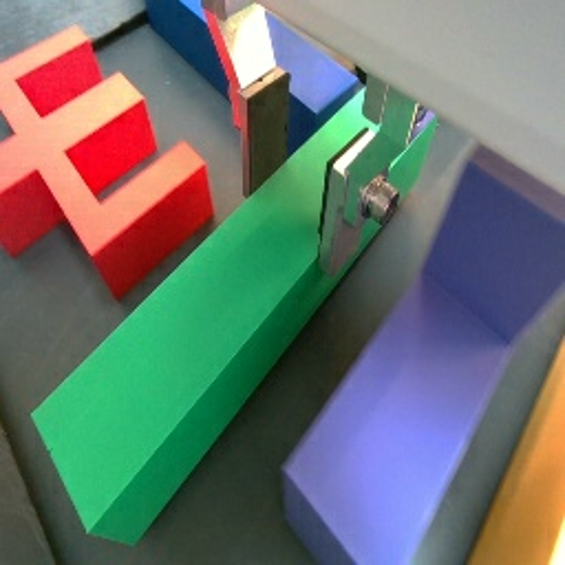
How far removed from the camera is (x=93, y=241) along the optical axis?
0.535 ft

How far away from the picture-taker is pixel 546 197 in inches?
2.99

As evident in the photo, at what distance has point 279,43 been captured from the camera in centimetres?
22.1

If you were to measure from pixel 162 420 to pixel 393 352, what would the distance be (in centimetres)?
7.9

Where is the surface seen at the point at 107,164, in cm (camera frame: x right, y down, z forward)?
(-10.5, -5.6, 21.3)

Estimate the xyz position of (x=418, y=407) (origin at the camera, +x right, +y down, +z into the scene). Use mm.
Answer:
(38, 24, 91)

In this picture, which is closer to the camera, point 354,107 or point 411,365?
point 411,365

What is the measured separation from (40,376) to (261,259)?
0.383 feet

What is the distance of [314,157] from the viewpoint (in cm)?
17.5

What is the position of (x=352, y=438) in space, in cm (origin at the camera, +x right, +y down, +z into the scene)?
(1.9, 2.9, 8.8)

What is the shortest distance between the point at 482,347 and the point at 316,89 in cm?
14.6

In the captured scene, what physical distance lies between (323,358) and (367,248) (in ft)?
0.193

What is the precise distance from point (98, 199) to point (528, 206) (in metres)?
0.220

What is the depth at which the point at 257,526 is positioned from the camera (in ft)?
0.454

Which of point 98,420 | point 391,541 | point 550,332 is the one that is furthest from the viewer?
point 550,332

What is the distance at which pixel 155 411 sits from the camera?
0.399ft

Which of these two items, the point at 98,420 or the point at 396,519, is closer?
the point at 396,519

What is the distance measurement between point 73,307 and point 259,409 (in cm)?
10.8

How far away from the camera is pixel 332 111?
200 millimetres

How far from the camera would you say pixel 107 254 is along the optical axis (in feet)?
0.544

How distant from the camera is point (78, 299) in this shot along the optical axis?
18.5 cm

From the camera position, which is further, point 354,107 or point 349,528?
point 354,107

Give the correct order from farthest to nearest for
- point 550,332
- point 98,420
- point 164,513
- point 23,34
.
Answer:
point 23,34, point 550,332, point 164,513, point 98,420
